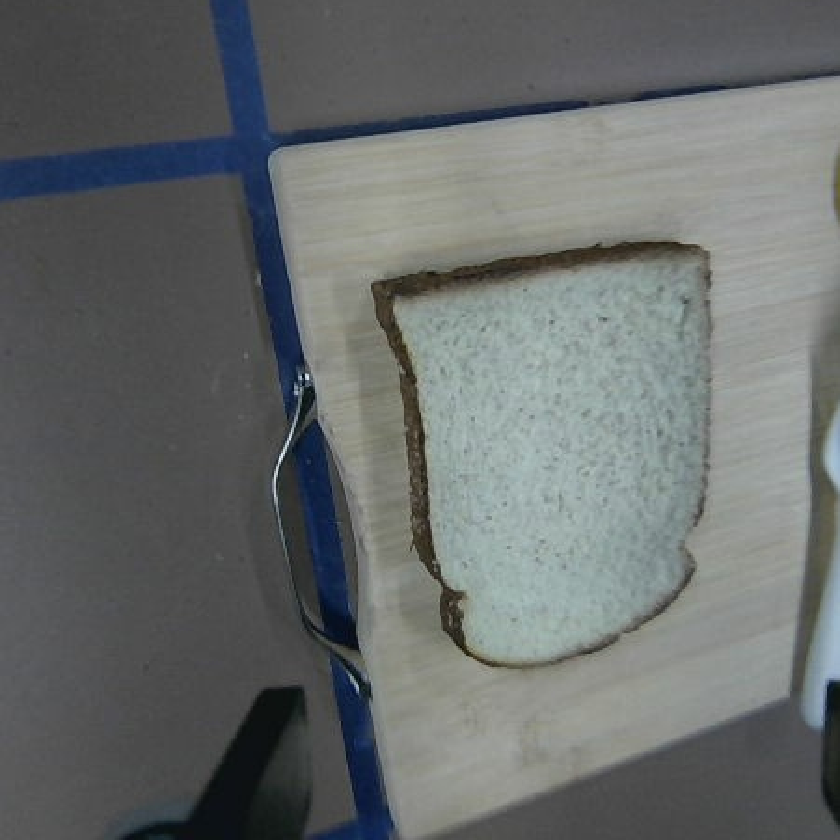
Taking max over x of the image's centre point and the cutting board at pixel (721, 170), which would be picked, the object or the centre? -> the object
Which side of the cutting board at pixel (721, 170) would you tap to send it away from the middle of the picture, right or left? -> left
